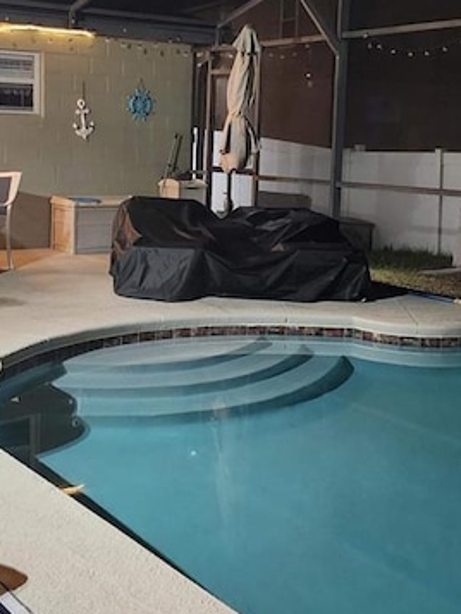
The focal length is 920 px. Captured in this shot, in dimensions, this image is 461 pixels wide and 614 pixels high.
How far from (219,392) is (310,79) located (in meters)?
5.55

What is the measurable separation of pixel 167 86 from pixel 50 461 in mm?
7608

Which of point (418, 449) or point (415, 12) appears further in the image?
point (415, 12)

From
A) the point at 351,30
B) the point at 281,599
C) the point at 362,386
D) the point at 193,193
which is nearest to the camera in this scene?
the point at 281,599

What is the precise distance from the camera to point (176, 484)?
4.44 m

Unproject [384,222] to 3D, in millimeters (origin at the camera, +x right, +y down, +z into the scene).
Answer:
(2012, -1117, 12032)

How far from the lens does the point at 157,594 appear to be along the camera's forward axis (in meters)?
2.64

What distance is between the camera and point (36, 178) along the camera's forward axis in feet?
34.4

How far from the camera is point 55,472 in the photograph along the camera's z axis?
14.6ft

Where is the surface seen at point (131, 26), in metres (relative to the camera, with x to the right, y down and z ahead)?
(-1.15, -3.26, 10.45)

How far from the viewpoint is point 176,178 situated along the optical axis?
448 inches

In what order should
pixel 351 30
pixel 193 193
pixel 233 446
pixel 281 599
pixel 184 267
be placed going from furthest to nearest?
1. pixel 193 193
2. pixel 351 30
3. pixel 184 267
4. pixel 233 446
5. pixel 281 599

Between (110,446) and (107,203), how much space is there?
565cm

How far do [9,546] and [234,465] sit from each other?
1.98 metres

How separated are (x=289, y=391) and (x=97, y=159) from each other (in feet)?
19.2

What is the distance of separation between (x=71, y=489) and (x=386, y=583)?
1.47 meters

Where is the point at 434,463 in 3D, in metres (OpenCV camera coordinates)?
(1.05, 0.80, 4.84)

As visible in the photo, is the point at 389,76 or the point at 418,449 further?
the point at 389,76

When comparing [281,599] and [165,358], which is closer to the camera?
[281,599]

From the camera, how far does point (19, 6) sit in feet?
31.6

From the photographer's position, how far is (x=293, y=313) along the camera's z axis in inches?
271

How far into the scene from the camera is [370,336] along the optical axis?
22.2 ft

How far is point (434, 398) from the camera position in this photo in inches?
232
